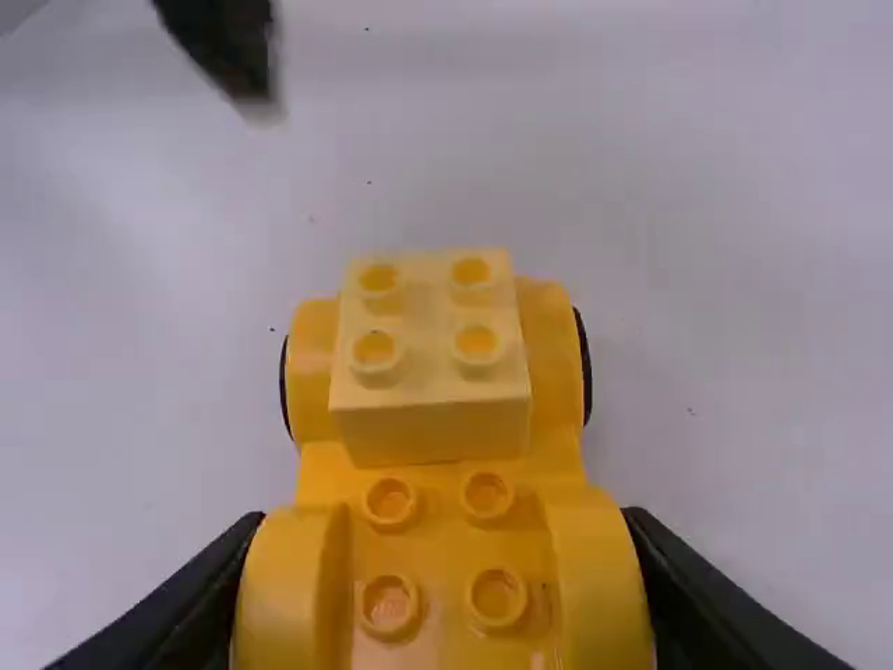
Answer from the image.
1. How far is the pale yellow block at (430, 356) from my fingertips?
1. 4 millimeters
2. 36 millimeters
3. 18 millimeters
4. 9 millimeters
2
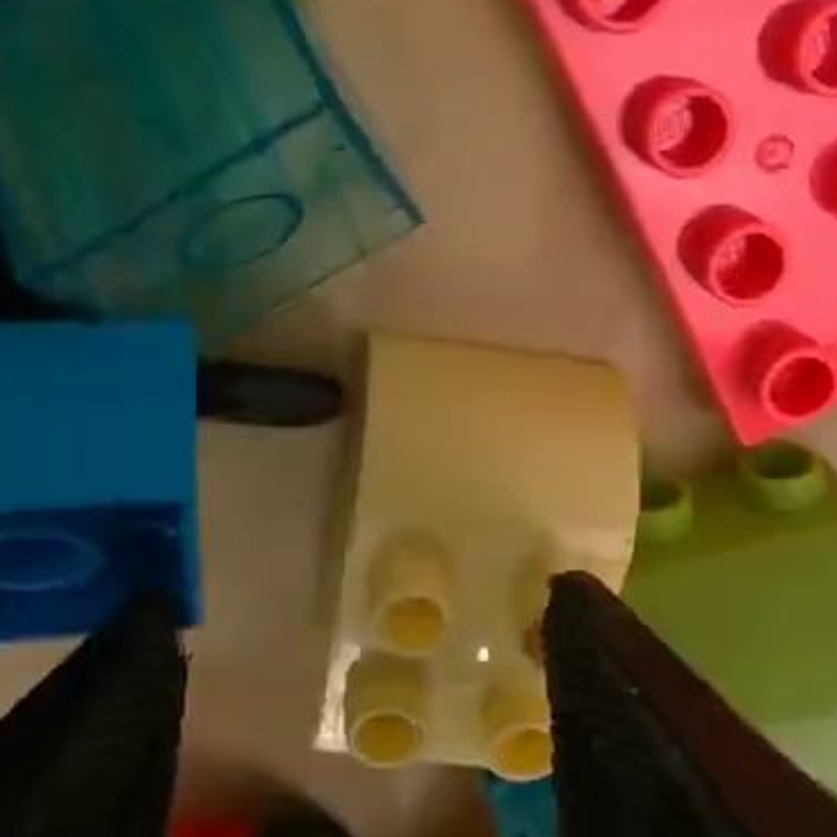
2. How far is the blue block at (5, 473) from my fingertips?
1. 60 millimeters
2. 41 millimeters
2
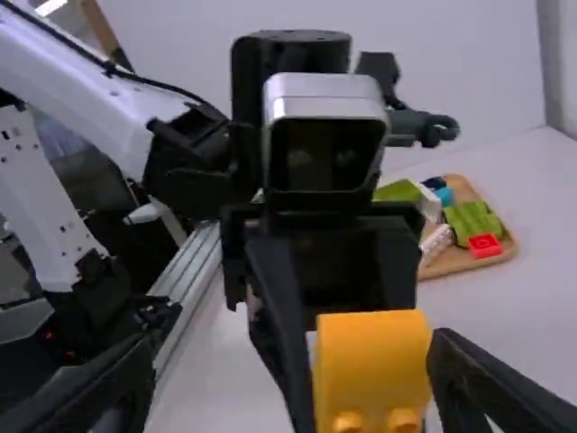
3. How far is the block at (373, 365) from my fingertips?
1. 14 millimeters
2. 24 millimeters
2
